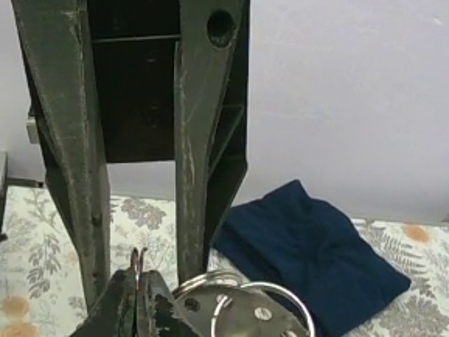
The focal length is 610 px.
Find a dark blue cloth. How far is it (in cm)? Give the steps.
Position in the image: (289, 239)
Edges: (248, 203), (373, 314)
Apparent size = √((373 - 248)² + (314 - 203)²) = 167 px
Actual size ≈ 20.5 cm
Distance from the camera = focal length × actual size / apparent size = 610 × 20.5 / 167 = 74.9 cm
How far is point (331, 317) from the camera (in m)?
0.673
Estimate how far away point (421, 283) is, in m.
0.783
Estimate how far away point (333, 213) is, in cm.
77.2
